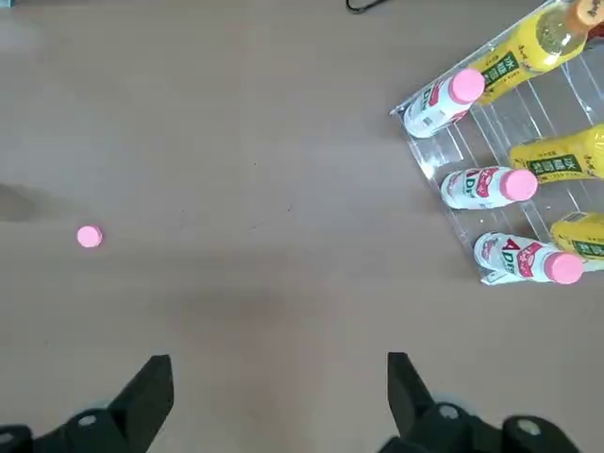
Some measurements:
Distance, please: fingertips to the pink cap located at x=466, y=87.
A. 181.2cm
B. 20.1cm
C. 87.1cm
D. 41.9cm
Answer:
D
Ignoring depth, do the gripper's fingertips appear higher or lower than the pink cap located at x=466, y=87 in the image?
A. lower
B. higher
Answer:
A
